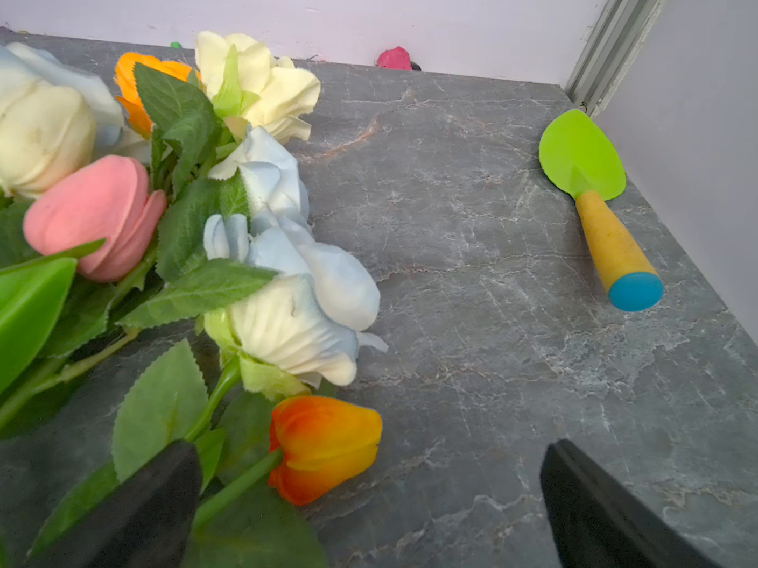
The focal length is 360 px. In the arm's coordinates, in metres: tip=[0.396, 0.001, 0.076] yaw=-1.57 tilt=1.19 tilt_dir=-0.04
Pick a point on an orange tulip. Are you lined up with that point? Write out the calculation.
Orange tulip: at (327, 433)
Going straight down, the gripper lands at: (351, 510)
Error right in the image ≈ -0.012 m
Error up in the image ≈ 0.015 m
Image right, in the arm's axes = (cos(yaw), sin(yaw)) = (cos(-1.57), sin(-1.57)) = (0.001, -1.000)
Image up, in the arm's axes = (-sin(yaw), cos(yaw)) = (1.000, 0.001)
Move = error right × image right + error up × image up = -0.012 × (0.001, -1.000) + 0.015 × (1.000, 0.001) = (0.015, 0.012) m
Goal = tip + move = (0.396, 0.001) + (0.015, 0.012) = (0.411, 0.013) m
Distance to move = √(0.015² + 0.012²) = 0.019 m
Lined up (within 0.02 m)? 0.019 < 0.02, so yes
